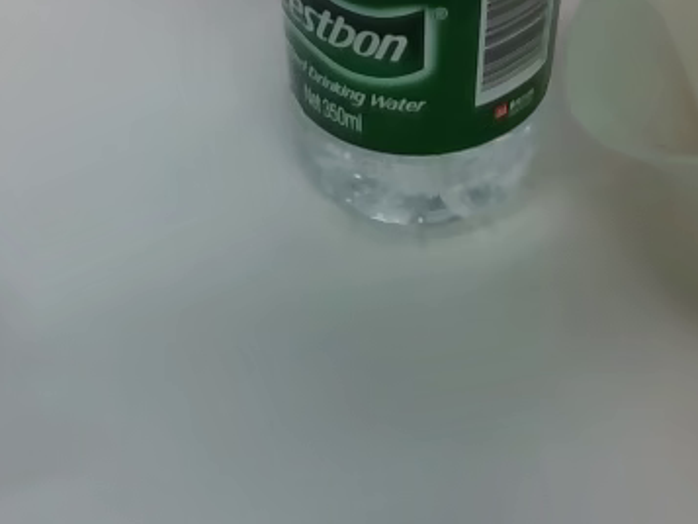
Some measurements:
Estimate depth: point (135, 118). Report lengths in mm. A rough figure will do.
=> 309 mm
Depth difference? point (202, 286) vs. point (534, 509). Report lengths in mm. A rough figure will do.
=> 40 mm
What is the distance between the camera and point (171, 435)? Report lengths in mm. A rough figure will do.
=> 245 mm
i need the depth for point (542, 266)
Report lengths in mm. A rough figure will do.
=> 270 mm
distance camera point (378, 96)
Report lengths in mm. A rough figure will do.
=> 243 mm
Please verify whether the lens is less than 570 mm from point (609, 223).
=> yes
